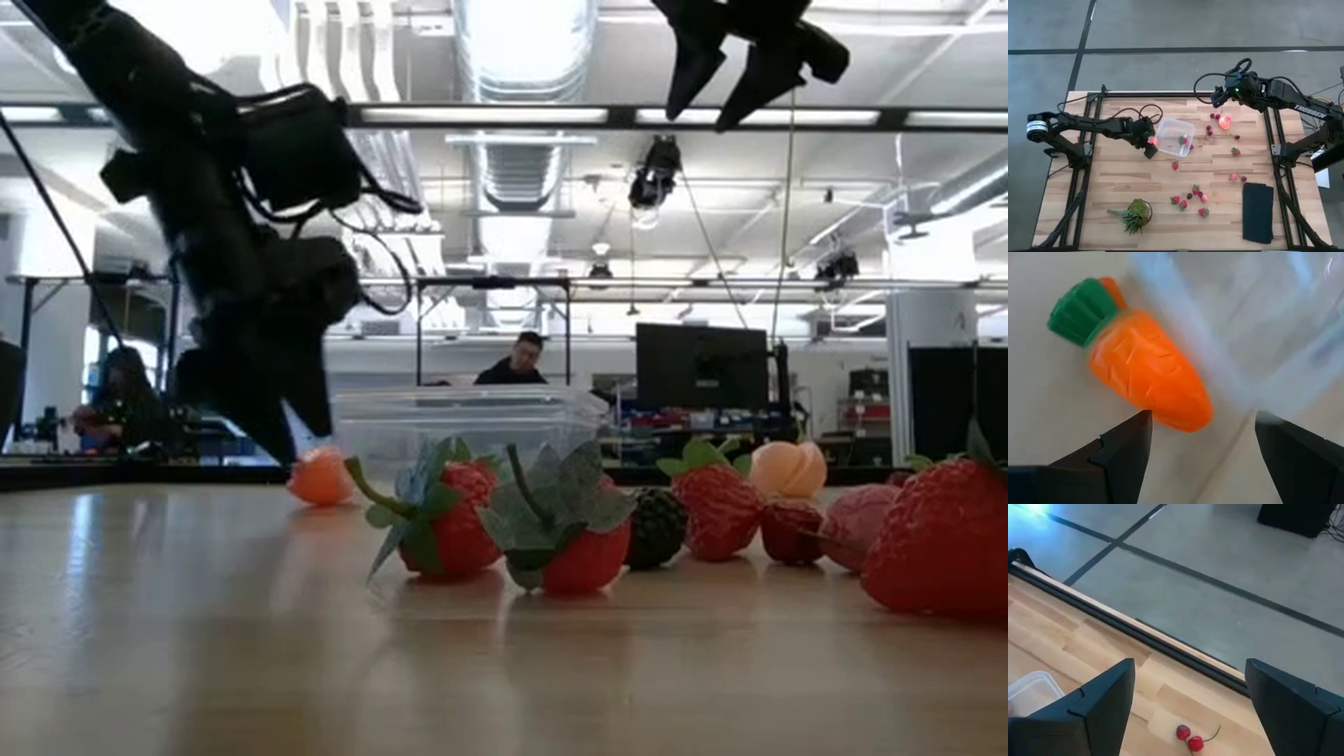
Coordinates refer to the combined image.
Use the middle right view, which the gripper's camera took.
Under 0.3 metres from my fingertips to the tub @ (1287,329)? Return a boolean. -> true
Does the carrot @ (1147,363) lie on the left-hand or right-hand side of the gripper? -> Pretty sure it's left.
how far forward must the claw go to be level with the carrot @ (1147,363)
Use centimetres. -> Approx. 1.9 centimetres.
